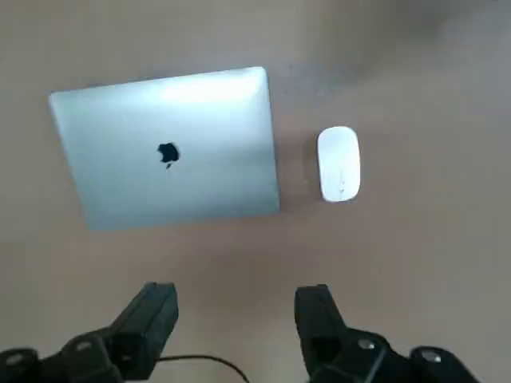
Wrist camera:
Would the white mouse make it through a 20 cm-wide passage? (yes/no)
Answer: yes
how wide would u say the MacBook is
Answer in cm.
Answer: 21.2
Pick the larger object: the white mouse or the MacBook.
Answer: MacBook
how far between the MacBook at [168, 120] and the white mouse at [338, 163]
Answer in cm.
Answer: 25.2
